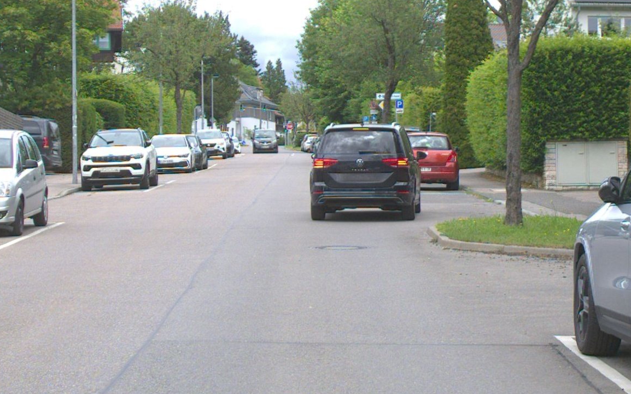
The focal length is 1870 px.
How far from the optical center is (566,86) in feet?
152

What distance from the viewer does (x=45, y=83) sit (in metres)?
68.8

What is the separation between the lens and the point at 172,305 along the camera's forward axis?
16.4 m

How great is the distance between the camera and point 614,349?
12704mm

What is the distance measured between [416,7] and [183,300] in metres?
62.6

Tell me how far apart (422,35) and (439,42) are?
1.65 meters

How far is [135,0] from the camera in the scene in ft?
230

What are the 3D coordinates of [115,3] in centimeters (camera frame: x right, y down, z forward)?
(-753, -726, 7028)

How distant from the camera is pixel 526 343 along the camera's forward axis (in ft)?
45.6

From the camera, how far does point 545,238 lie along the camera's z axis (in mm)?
23765

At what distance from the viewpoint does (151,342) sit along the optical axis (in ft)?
44.5

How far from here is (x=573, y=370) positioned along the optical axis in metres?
12.3

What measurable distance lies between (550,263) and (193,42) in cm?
5712

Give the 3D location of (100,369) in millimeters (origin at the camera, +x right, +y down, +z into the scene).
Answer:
(-1381, 1104, 12063)

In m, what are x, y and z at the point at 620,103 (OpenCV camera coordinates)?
(7.56, -2.30, 46.48)
